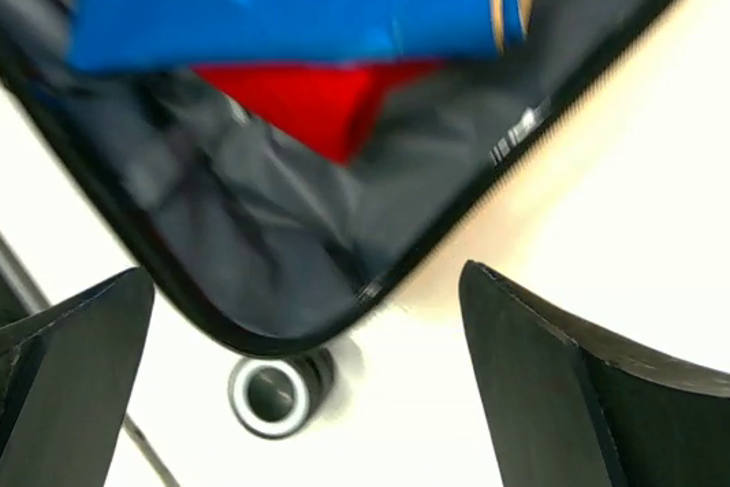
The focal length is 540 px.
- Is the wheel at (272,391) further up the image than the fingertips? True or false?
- False.
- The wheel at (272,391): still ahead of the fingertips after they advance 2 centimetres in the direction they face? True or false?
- True.
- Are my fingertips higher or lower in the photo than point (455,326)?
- Higher.
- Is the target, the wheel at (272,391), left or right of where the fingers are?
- Left.
